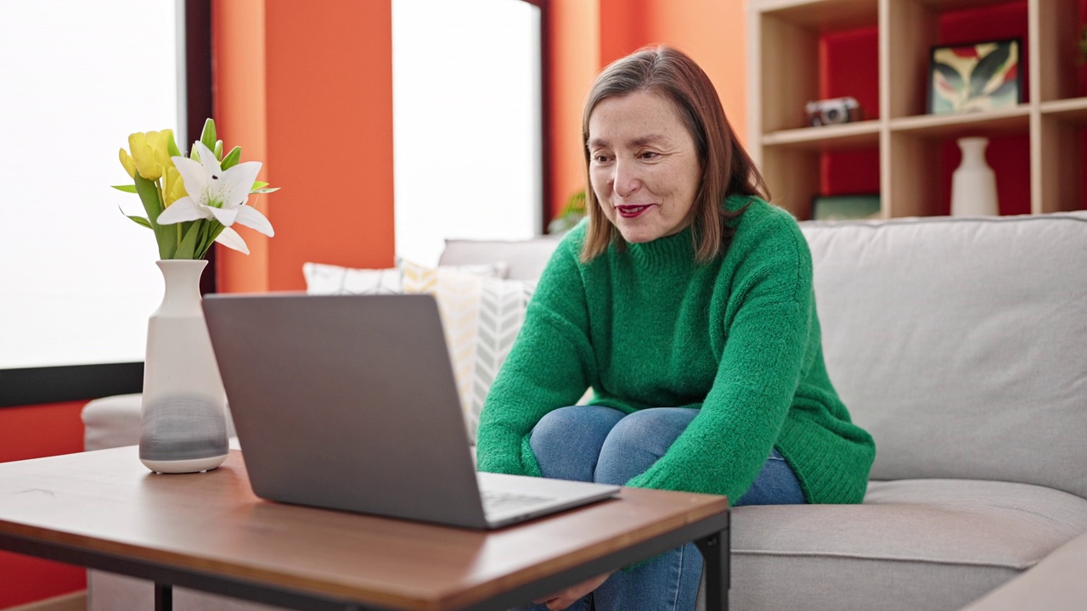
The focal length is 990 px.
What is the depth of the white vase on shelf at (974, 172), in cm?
285.9
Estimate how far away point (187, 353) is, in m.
1.11
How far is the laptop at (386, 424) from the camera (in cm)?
80.5
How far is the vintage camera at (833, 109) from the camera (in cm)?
305.3
